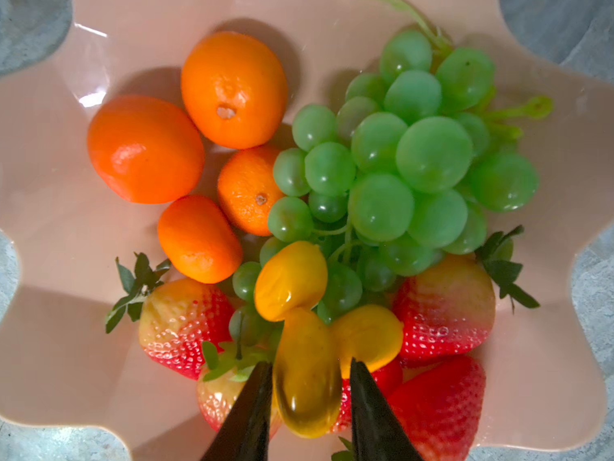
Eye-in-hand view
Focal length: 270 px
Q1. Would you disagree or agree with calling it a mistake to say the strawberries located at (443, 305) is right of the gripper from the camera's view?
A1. disagree

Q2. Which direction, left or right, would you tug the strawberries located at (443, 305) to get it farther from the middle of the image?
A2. right

